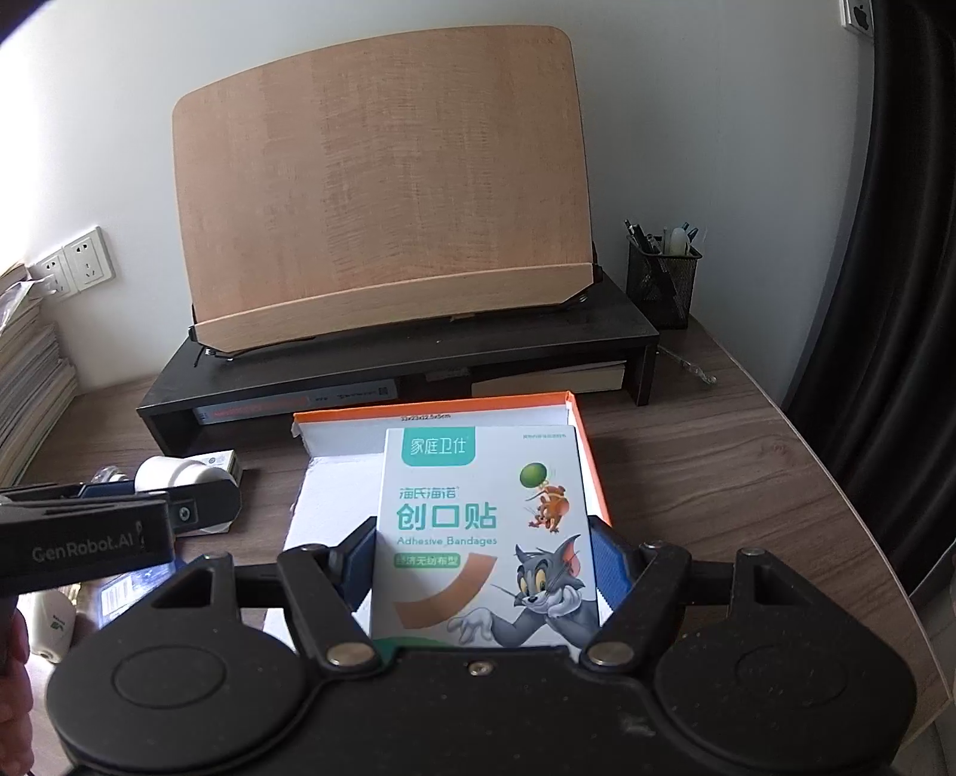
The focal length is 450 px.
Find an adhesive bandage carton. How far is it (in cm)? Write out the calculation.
Location: (483, 542)
Edge pixels: (377, 536), (590, 541)
Span in pixels = sqrt((590 - 377)**2 + (541 - 536)**2) = 213 px
True span ~ 6.1 cm
Distance from the camera = focal length * true span / span in pixels = 450 * 6.1 / 213 = 12.9 cm
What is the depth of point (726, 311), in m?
0.589
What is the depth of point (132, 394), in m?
0.502
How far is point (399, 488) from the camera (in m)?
0.132
